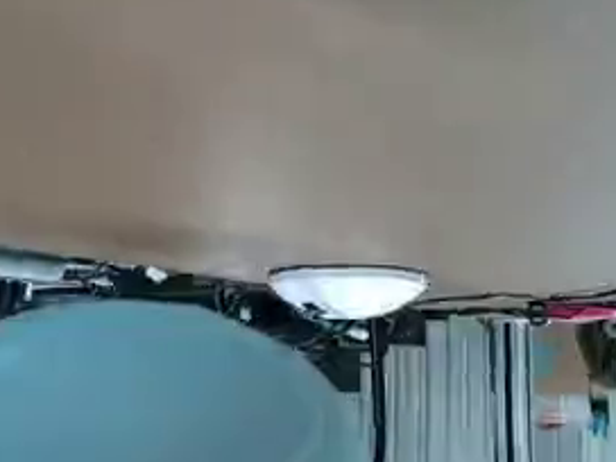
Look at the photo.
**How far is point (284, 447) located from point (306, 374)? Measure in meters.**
0.013m

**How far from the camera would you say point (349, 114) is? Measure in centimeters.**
31.1cm

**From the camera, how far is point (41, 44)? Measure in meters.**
0.239m

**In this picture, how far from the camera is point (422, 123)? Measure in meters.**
0.325m

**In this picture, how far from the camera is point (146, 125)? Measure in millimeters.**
323mm

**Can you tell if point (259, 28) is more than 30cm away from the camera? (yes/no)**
No

